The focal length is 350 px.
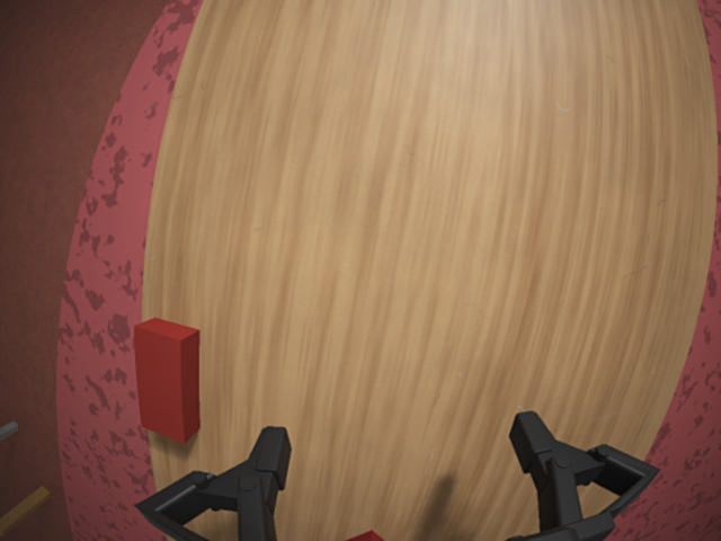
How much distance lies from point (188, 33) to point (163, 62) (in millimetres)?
19

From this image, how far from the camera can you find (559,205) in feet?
0.411

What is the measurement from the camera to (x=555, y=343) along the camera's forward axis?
0.132m

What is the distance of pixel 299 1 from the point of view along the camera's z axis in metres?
0.123

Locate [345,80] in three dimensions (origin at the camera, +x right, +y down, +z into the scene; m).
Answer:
(-0.006, -0.076, 0.127)

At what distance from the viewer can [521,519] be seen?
0.144 meters

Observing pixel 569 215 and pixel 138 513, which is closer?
pixel 569 215

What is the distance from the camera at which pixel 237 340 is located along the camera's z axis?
143 mm

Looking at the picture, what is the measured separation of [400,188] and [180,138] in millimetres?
100

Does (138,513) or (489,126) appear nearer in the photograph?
(489,126)

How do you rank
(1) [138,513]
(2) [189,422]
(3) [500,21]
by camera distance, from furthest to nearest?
(1) [138,513] → (2) [189,422] → (3) [500,21]

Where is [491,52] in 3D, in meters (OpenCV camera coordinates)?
(0.055, -0.091, 0.120)

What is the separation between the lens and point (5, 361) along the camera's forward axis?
94.2 centimetres

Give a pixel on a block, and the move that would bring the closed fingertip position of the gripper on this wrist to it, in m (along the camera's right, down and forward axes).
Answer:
(168, 378), offset (-0.096, -0.006, 0.029)

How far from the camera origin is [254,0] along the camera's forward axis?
0.125 meters

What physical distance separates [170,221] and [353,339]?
0.313 feet

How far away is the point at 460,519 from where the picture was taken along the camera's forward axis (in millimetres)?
146

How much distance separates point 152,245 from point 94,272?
0.046m
